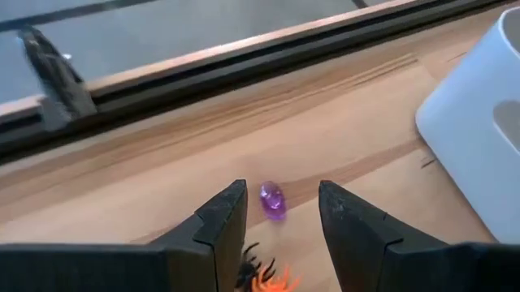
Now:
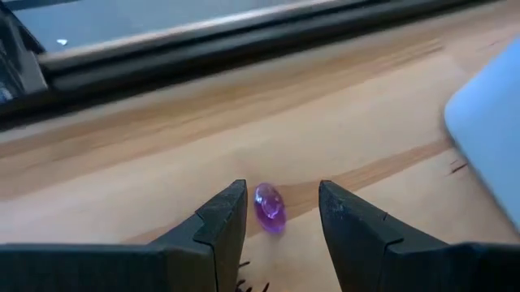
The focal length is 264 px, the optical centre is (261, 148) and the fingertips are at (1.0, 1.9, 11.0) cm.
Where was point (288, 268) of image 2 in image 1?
[291, 248]
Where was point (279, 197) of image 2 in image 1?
[280, 191]
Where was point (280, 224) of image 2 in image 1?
[282, 213]
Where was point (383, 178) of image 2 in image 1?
[366, 173]
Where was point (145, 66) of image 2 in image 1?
[167, 89]
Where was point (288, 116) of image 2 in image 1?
[286, 125]
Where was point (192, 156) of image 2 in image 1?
[207, 161]
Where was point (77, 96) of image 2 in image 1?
[116, 116]
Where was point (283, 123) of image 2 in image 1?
[282, 131]
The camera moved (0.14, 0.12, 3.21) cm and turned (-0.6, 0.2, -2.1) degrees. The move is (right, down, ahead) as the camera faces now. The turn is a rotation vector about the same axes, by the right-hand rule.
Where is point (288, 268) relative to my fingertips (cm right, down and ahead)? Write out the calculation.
Match in image 1: (291, 248)
Lens distortion: small
With the camera's turn undone = (291, 248) rotated by (0.6, -0.2, 2.1) degrees = (286, 246)
Parallax in y = 246 - 268 = -22 px
Pixels from centre = 246 - 148 = 98 px
Depth = (focal length × move down - pixels from centre × move ahead) / parallax = (264 × 0.12 - 98 × 3.21) / (-22) = (31.68 - 314.58) / (-22) = -282.9 / (-22) = 12.9 cm
Right of the camera = (x - centre x) × depth / focal length = (288 - 261) × 12.9 / 264 = 1.3 cm
Down from the camera = (y - centre y) × depth / focal length = (268 - 148) × 12.9 / 264 = 5.9 cm
From the fingertips = (right, down, depth) - fingertips = (1.3, 5.9, 12.9) - (1.0, 1.9, 11.0) = (0.3, 4.0, 1.9) cm
Would closing now pinch that exact spot? no
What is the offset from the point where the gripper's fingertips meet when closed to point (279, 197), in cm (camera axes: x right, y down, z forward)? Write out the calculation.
Match in image 1: (280, 191)
Lens distortion: small
With the camera's turn undone = (280, 191) rotated by (0.6, -0.2, 2.1) degrees = (278, 189)
Parallax in y = 189 - 197 = -8 px, too small to triangulate
Depth by eye ≈ 13.3 cm
Right of the camera = (x - centre x) × depth / focal length = (279 - 261) × 13.3 / 264 = 0.9 cm
Down from the camera = (y - centre y) × depth / focal length = (197 - 148) × 13.3 / 264 = 2.5 cm
From the fingertips = (right, down, depth) - fingertips = (0.9, 2.5, 13.3) - (1.0, 1.9, 11.0) = (-0.1, 0.6, 2.3) cm
Would closing now pinch that exact spot? no
